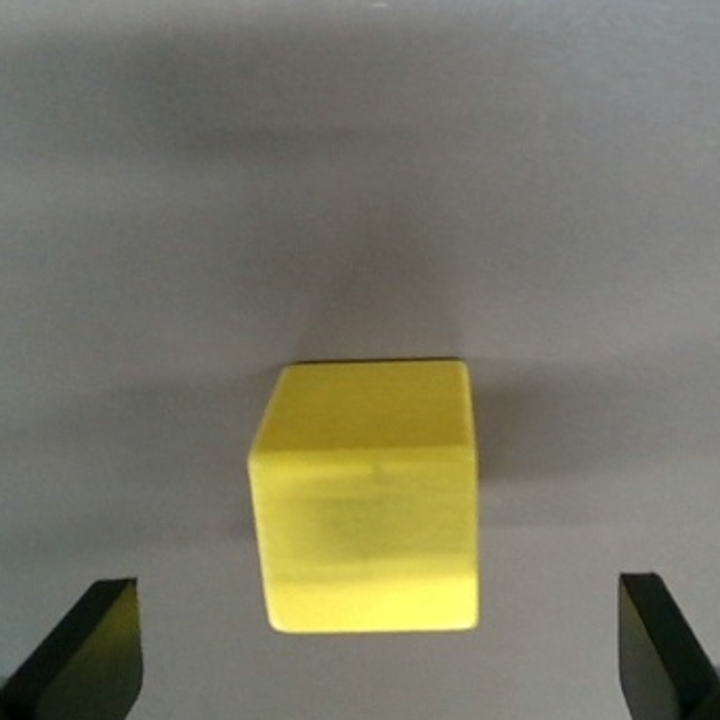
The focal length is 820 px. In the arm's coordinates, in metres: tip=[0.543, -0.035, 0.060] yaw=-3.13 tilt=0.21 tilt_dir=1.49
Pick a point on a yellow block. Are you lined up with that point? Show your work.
Yellow block: pixel (366, 475)
Going straight down, the gripper lands at: (384, 543)
Gap right in the image ~ -0.003 m
Gap up in the image ~ 0.017 m
Image right, in the arm's axes = (cos(yaw), sin(yaw)) = (cos(-3.13), sin(-3.13)) = (-1.000, -0.012)
Image up, in the arm's axes = (-sin(yaw), cos(yaw)) = (0.012, -1.000)
Move = gap right * image right + gap up * image up = -0.003 * (-1.000, -0.012) + 0.017 * (0.012, -1.000) = (0.003, -0.017) m
New position = tip + move = (0.543, -0.035) + (0.003, -0.017) = (0.546, -0.052) m
Distance to move = sqrt(0.003**2 + (-0.017)**2) = 0.017 m
Lined up (within 0.02 m)? 0.017 < 0.02, so yes
